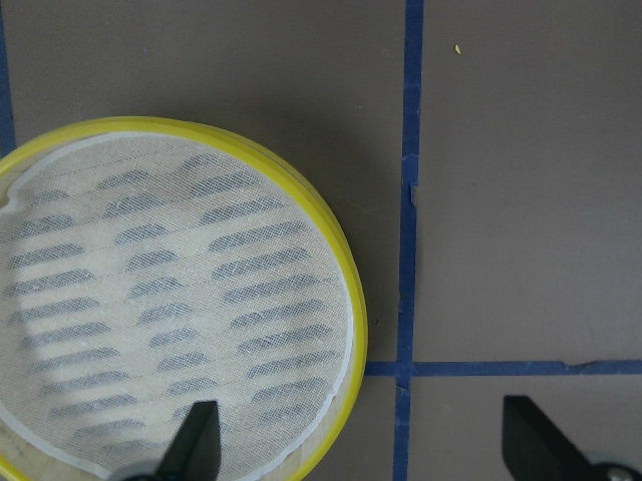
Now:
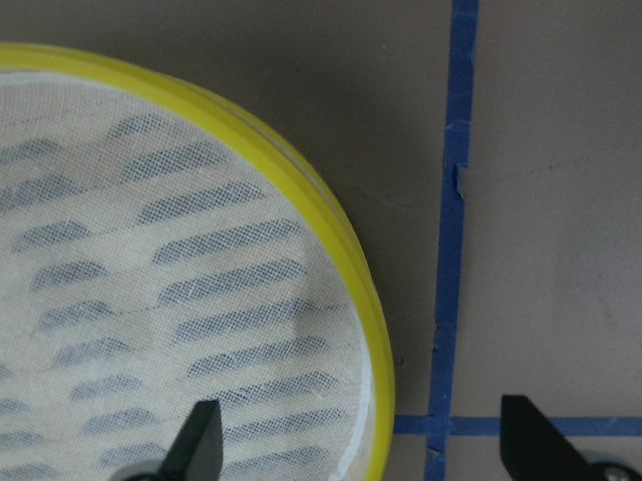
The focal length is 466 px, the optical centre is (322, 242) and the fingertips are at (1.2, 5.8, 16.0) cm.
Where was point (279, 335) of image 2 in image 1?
[292, 299]
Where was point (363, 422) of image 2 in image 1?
[348, 357]
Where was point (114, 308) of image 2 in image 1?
[182, 281]
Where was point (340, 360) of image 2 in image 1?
[333, 314]
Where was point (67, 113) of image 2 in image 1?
[156, 154]
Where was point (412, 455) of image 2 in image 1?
[386, 391]
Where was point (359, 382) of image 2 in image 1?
[346, 329]
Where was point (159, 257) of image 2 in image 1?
[213, 246]
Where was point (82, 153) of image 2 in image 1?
[164, 179]
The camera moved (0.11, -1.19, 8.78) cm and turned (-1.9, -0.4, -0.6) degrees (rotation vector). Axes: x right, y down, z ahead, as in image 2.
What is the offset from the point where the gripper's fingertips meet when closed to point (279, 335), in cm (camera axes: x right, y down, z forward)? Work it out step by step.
Same point in image 1: (292, 299)
Lens distortion: small
Corrected for the turn = (292, 299) rotated by (1.9, 0.4, 0.6) degrees = (295, 283)
Parallax in y = 283 - 335 = -52 px
Pixels from centre = 283 - 242 = 41 px
Depth = (focal length * move down - pixels from centre * move ahead) / parallax = (466 * (-1.19) - 41 * 8.78) / (-52) = (-554.54 - 359.98) / (-52) = -914.52 / (-52) = 17.6 cm
Right of the camera = (x - centre x) * depth / focal length = (279 - 322) * 17.6 / 466 = -1.6 cm
Down from the camera = (y - centre y) * depth / focal length = (335 - 242) * 17.6 / 466 = 3.5 cm
From the fingertips = (right, down, depth) - fingertips = (-1.6, 3.5, 17.6) - (1.2, 5.8, 16.0) = (-2.8, -2.3, 1.6) cm
Between the fingers? no
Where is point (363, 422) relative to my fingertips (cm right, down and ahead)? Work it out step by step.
Same point in image 1: (348, 357)
Lens distortion: small
Corrected for the turn = (348, 357) rotated by (1.9, 0.4, 0.6) degrees = (350, 341)
Parallax in y = 341 - 422 = -81 px
Pixels from centre = 341 - 242 = 99 px
Depth = (focal length * move down - pixels from centre * move ahead) / parallax = (466 * (-1.19) - 99 * 8.78) / (-81) = (-554.54 - 869.22) / (-81) = -1423.76 / (-81) = 17.6 cm
Right of the camera = (x - centre x) * depth / focal length = (363 - 322) * 17.6 / 466 = 1.5 cm
Down from the camera = (y - centre y) * depth / focal length = (422 - 242) * 17.6 / 466 = 6.8 cm
From the fingertips = (right, down, depth) - fingertips = (1.5, 6.8, 17.6) - (1.2, 5.8, 16.0) = (0.3, 1.0, 1.6) cm
Between the fingers? maybe
